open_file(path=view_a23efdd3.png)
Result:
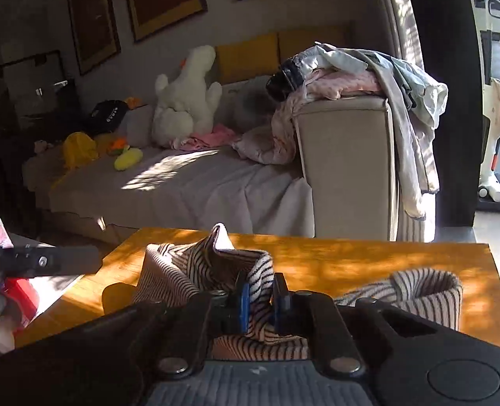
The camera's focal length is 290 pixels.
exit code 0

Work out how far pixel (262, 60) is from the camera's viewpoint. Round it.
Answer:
5 feet.
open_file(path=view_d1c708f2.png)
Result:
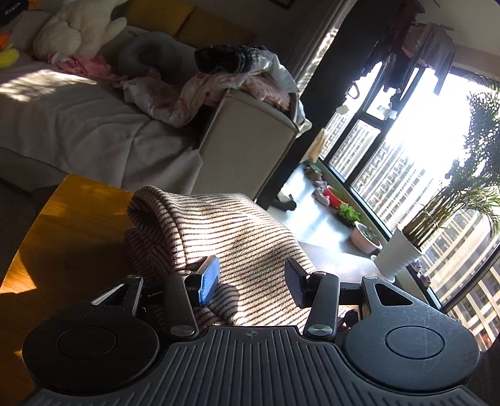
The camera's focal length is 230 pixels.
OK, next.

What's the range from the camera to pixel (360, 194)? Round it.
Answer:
9 feet.
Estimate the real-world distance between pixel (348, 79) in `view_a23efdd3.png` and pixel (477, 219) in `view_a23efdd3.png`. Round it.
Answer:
3 feet.
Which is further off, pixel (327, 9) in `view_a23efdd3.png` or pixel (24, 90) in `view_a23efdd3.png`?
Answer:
Pixel (24, 90) in `view_a23efdd3.png`.
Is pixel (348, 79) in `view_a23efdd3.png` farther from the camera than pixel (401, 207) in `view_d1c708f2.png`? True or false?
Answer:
False.
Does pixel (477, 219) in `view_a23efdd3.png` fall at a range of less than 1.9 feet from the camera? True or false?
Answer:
False.
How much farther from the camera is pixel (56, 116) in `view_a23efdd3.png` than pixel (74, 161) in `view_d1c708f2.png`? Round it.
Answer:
6 feet.
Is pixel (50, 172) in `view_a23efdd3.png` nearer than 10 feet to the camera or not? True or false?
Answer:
True.
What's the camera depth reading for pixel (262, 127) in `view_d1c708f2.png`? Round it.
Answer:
2 feet.
